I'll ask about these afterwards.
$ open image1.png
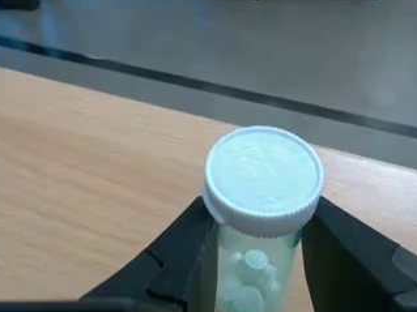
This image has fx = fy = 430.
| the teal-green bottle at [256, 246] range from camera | 0.3 ft |
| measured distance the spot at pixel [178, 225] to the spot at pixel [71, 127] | 0.4 ft |
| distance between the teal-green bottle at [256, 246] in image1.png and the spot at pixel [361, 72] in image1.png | 6.9 ft |
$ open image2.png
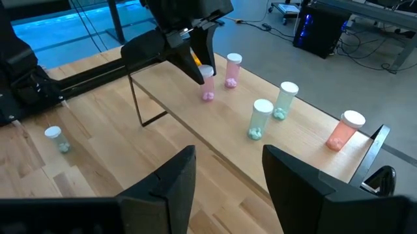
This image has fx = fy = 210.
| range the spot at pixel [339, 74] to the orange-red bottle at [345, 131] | 7.9 ft |
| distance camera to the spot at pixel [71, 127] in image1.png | 0.7 ft |
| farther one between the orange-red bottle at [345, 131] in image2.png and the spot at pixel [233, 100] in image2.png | The spot at pixel [233, 100] in image2.png |
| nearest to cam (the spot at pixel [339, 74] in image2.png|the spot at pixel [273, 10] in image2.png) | The spot at pixel [339, 74] in image2.png |
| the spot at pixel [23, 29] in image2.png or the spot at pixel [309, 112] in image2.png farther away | The spot at pixel [23, 29] in image2.png |
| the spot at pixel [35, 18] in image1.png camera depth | 7.7 ft |
